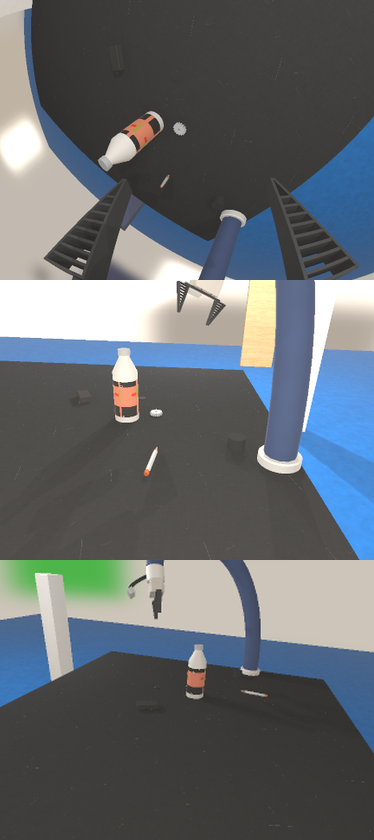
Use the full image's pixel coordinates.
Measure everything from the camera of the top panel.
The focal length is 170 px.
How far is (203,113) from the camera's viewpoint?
364 millimetres

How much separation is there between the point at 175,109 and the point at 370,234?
2.409 m

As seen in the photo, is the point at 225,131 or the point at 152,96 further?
the point at 152,96

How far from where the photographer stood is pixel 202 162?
1.468 feet

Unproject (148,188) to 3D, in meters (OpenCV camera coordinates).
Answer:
(-0.161, 0.201, 0.685)

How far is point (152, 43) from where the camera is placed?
324 millimetres

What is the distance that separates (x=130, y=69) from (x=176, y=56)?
0.139 meters

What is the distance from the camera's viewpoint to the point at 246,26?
22.6 centimetres

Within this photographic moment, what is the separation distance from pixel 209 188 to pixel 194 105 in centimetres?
26.3

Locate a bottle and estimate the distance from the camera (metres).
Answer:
(132, 140), 0.352 metres

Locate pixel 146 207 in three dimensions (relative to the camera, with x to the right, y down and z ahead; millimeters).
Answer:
(-684, 1106, 2622)

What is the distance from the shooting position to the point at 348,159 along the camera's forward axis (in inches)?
30.12

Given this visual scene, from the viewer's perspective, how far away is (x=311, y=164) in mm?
298

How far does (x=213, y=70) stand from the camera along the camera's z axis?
30.0 cm

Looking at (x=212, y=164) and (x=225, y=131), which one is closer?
(x=225, y=131)

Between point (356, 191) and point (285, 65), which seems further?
point (356, 191)

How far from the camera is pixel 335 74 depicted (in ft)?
0.624

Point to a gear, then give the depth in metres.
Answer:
(179,128), 0.408 metres

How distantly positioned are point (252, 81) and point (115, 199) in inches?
10.96
